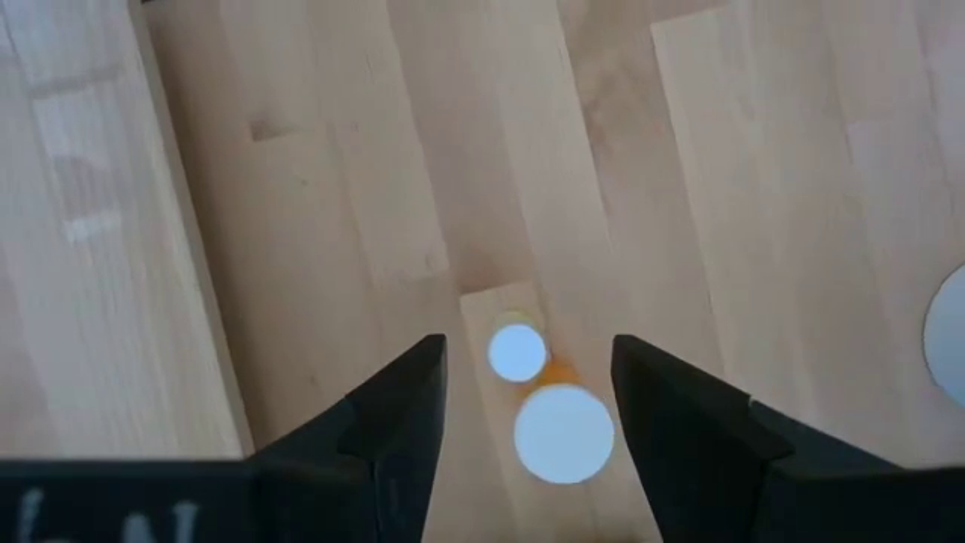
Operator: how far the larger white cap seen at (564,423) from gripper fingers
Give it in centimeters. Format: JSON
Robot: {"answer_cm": 12.5}
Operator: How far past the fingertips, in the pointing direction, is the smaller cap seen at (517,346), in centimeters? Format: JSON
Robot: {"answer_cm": 10.2}
